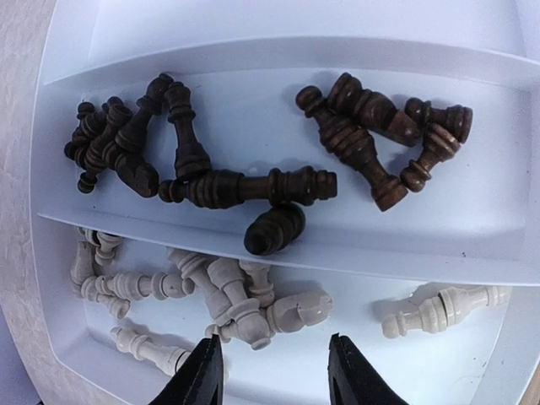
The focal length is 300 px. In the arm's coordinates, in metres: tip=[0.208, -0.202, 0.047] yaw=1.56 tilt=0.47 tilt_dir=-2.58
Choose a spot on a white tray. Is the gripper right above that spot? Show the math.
White tray: pixel (469, 229)
Where the gripper would land: (290, 318)
Error right in the picture ≈ 0.078 m
Error up in the picture ≈ 0.037 m
Picture right, in the arm's axes = (cos(yaw), sin(yaw)) = (cos(1.56), sin(1.56)) = (0.011, 1.000)
Picture up, in the arm's axes = (-sin(yaw), cos(yaw)) = (-1.000, 0.011)
Move = error right · picture right + error up · picture up = 0.078 · (0.011, 1.000) + 0.037 · (-1.000, 0.011) = (-0.036, 0.078) m
Target = tip + move = (0.208, -0.202) + (-0.036, 0.078) = (0.172, -0.124) m
Length of the move = √((-0.036)² + 0.078²) = 0.086 m
Lined up (within 0.02 m)? 0.086 ≥ 0.02, so no
